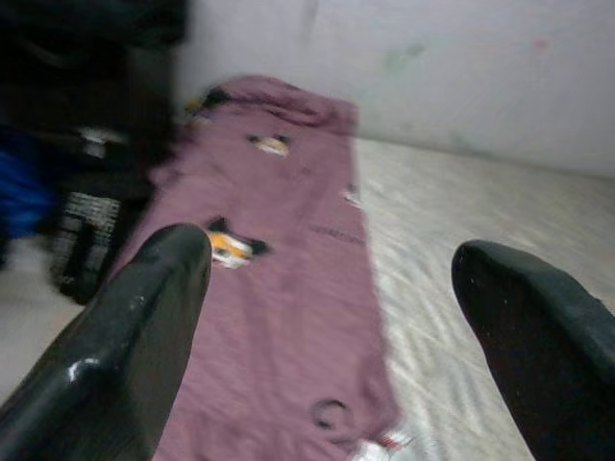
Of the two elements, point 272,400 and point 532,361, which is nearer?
point 532,361

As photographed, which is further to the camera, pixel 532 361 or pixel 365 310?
pixel 365 310

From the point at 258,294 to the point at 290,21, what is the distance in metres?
0.927

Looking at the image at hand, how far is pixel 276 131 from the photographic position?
116.3 centimetres

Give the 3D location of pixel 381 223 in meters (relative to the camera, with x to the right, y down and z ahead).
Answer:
(0.169, -0.013, 0.894)

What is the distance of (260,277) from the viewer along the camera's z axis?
0.647 meters

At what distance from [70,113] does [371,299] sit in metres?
0.835

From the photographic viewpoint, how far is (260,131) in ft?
3.755

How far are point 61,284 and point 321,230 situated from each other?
2.435ft

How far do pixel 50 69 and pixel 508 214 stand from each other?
1.173m

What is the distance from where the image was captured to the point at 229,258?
67.7cm

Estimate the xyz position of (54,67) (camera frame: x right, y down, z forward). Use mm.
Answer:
(-567, -361, 873)

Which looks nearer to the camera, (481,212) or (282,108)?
(481,212)

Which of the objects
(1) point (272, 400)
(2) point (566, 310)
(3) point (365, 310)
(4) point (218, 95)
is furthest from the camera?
(4) point (218, 95)

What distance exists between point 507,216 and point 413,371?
0.654 metres

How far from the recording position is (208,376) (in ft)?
1.563

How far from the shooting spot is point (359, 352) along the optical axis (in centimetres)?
53.4

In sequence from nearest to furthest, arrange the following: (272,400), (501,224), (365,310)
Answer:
(272,400), (365,310), (501,224)

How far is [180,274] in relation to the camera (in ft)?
0.254

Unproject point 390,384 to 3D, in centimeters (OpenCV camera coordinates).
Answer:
(10.9, 20.6, 51.3)

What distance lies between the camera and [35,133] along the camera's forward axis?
964 mm

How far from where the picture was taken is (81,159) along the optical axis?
1014 mm

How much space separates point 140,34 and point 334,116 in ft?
1.923
